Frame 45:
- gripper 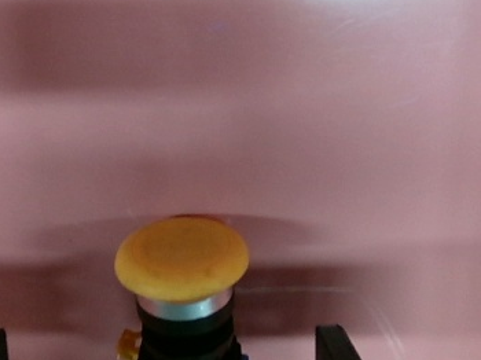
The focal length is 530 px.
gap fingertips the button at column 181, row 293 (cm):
2.8
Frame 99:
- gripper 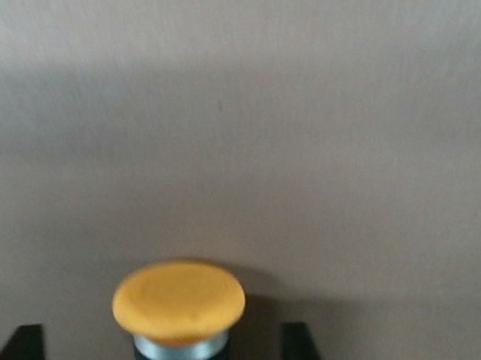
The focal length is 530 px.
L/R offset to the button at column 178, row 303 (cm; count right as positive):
+0.5
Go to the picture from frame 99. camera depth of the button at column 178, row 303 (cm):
15.2
